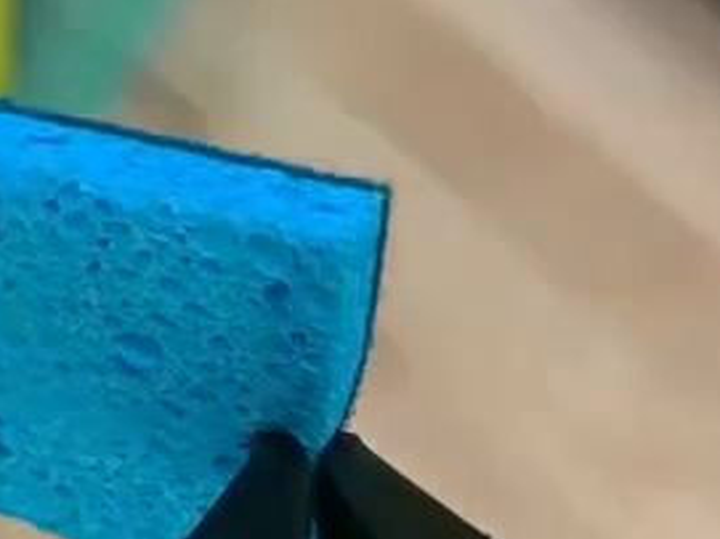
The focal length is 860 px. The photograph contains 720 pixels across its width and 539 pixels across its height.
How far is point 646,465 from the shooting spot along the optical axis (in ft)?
0.880

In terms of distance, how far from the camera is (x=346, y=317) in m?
0.100

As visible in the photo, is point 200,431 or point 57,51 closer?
point 200,431

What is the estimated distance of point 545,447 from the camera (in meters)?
0.270

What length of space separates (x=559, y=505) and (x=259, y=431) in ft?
0.609

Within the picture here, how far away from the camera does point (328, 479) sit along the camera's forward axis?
9.0cm

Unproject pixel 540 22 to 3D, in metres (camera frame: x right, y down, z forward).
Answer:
(0.052, -0.072, 0.268)

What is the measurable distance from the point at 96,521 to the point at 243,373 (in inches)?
1.51

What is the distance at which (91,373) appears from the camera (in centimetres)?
11.0

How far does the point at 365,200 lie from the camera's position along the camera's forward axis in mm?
102

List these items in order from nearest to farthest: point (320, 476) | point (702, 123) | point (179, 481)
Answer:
point (320, 476) < point (179, 481) < point (702, 123)

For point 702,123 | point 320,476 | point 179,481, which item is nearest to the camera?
point 320,476

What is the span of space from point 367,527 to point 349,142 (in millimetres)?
204

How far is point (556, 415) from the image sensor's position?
26.9 centimetres

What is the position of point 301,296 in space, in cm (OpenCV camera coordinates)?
(-0.7, 0.3, 9.8)

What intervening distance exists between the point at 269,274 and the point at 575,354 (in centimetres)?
18.8

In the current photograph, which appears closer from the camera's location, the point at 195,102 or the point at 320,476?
the point at 320,476

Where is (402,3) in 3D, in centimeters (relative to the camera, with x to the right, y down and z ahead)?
(1.2, -8.0, 27.1)

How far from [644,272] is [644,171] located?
2.9 centimetres

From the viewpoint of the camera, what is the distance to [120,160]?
103 mm

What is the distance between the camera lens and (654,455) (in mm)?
268

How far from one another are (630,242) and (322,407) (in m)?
0.185
